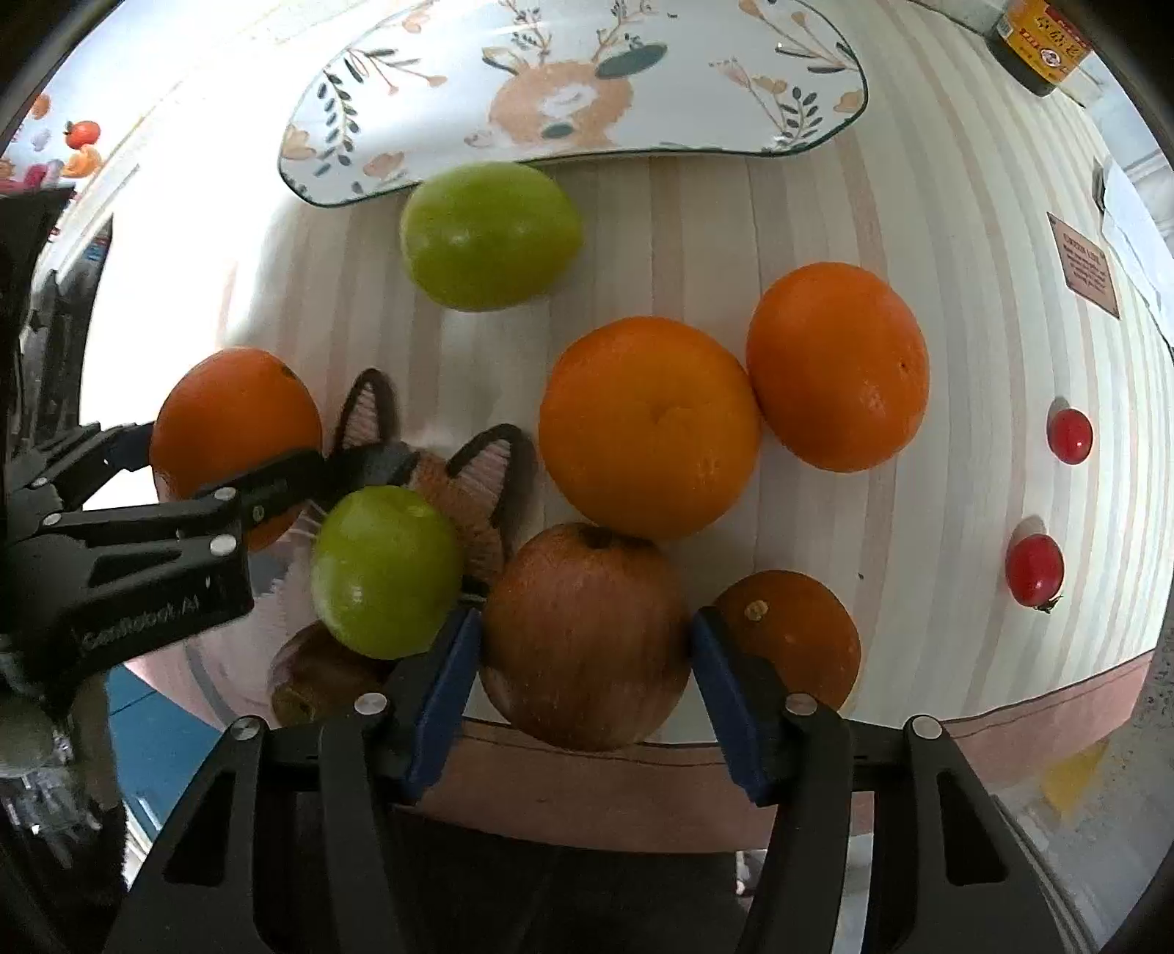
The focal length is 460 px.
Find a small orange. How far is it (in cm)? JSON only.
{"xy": [650, 428], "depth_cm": 11.7}
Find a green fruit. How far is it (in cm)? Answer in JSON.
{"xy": [486, 233], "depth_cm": 12.2}
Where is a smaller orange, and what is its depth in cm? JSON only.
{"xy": [784, 617], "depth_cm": 12.3}
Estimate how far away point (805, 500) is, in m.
0.162
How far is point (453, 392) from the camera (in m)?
0.178
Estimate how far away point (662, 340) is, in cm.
11.9
